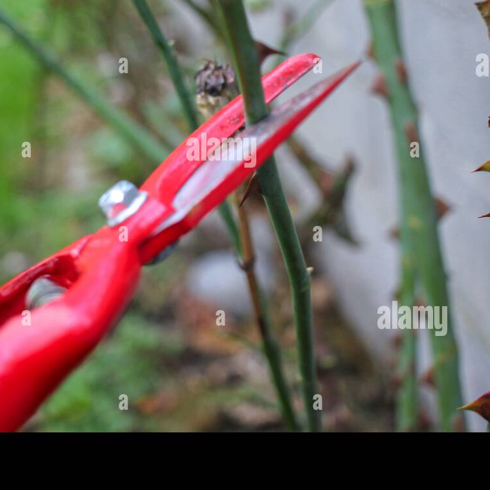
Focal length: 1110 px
[INFO] distance camera to the shears' cutting blade at (244, 155): 27.3cm
[INFO] the red pruning shears camera distance: 27.5cm
[INFO] the shears' cutting blade at (244, 155) maximum length: 6.6cm
